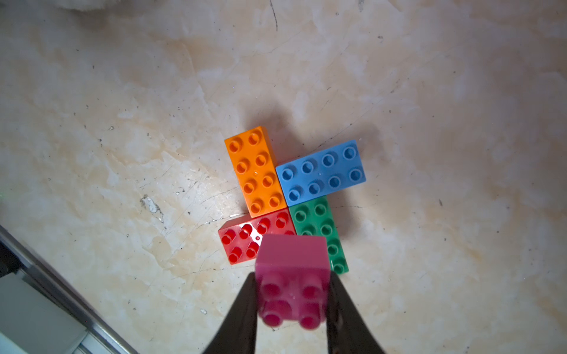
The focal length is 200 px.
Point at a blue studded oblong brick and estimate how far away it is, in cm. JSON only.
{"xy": [327, 171], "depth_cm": 15.3}
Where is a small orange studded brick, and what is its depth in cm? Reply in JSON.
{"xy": [249, 146], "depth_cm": 15.6}
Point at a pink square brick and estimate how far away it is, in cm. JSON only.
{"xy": [292, 260], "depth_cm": 8.7}
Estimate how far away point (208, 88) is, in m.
0.19
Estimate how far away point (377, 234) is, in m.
0.20
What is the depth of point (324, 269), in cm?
8.3
